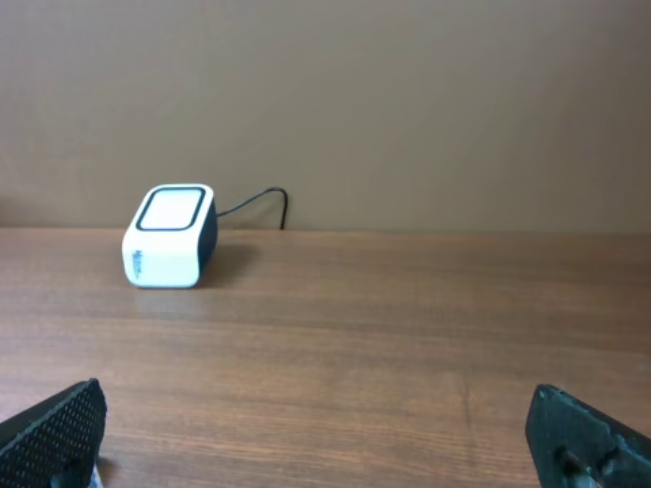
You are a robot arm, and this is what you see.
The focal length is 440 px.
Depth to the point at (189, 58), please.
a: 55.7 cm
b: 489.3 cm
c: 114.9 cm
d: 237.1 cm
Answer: a
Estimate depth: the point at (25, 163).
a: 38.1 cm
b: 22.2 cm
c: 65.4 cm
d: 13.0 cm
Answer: c
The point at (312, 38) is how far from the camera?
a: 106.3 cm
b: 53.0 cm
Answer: b
